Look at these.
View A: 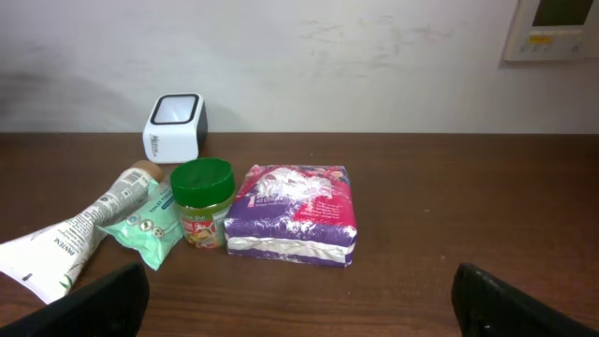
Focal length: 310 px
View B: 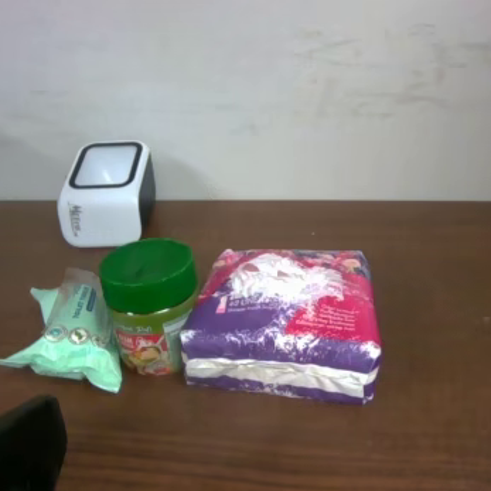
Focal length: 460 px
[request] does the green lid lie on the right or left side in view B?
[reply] Left
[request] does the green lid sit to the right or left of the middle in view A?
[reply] Left
